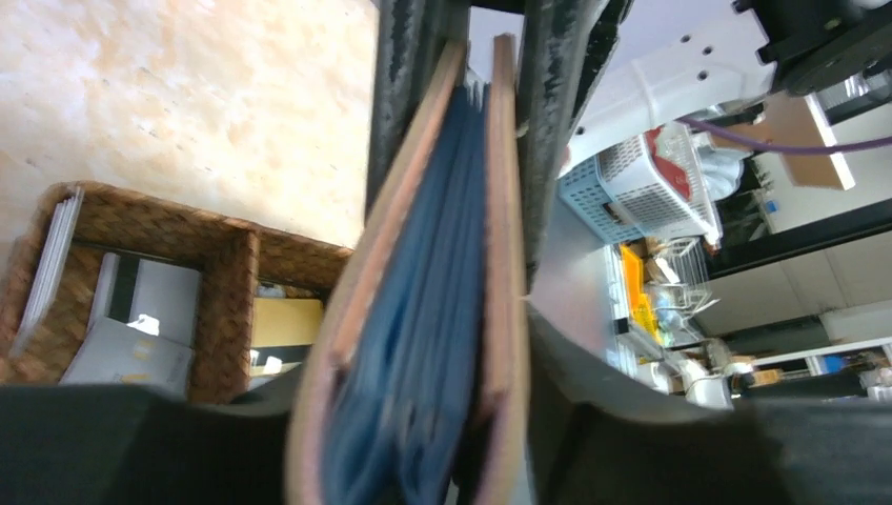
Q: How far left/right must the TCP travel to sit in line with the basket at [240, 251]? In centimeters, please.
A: 12.6 cm to the left.
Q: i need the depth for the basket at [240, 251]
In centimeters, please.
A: 26.7 cm.
